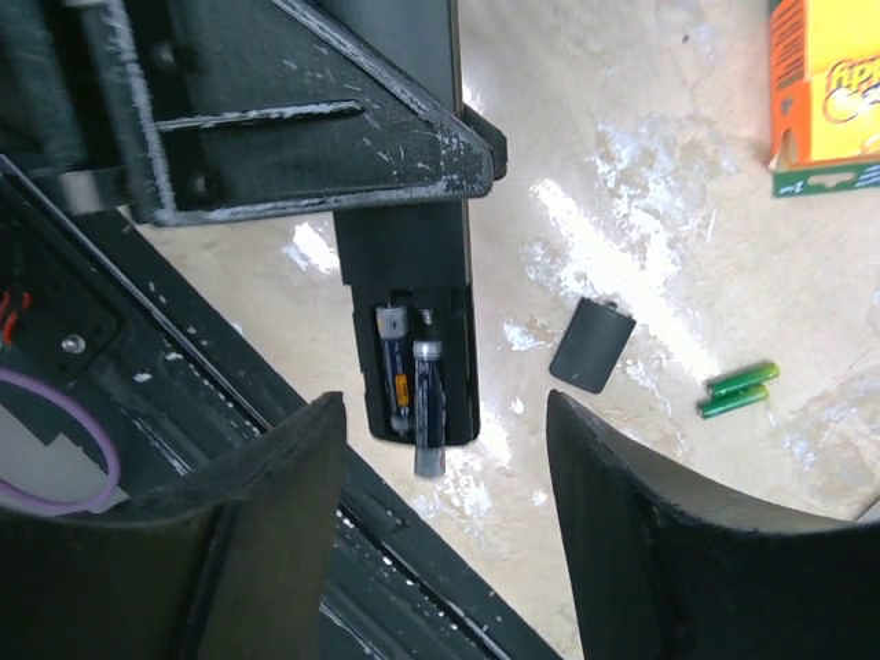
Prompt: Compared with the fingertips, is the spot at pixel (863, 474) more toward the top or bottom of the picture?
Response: The spot at pixel (863, 474) is nearer the bottom of the picture than the fingertips.

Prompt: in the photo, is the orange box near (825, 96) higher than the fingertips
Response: Yes.

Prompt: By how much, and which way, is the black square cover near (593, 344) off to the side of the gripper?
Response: From here, 3.7 inches right.

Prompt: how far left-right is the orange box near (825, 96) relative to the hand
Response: For the orange box near (825, 96): 7.7 inches right.

